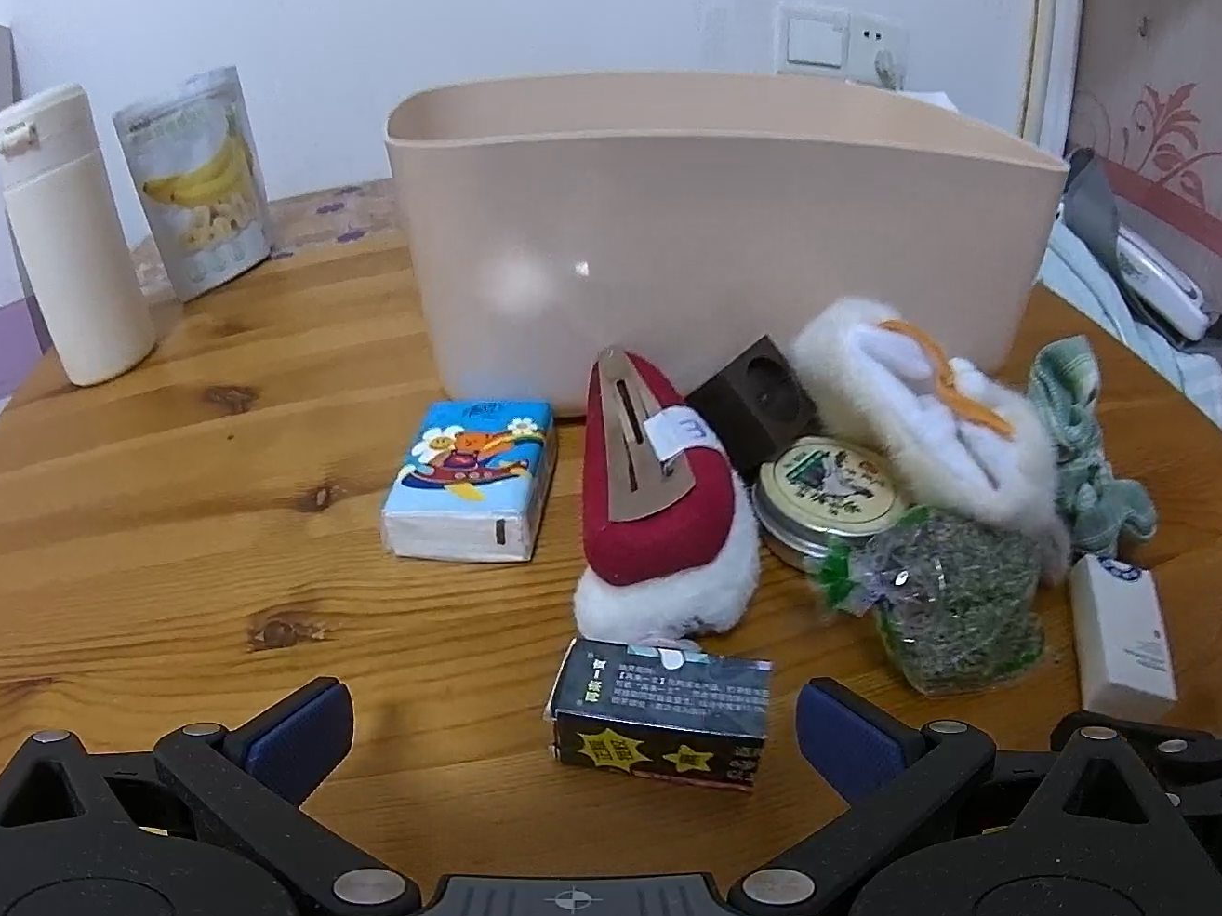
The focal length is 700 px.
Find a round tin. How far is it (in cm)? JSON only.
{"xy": [831, 500], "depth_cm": 20.9}
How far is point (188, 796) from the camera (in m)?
0.076
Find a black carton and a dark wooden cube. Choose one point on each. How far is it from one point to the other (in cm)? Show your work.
Black carton: pixel (658, 726), depth ≈ 15.2 cm
Dark wooden cube: pixel (754, 394), depth ≈ 21.9 cm
Gap across the image ≈ 9.6 cm
Depth gap = 21.9 − 15.2 = 6.7 cm
Straight-line distance = √(gap across the image² + depth gap²) = √(9.6² + 6.7²) = 11.7 cm
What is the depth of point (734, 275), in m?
0.227
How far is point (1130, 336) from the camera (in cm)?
43.9
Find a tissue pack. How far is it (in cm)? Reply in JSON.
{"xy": [471, 490], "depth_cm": 21.6}
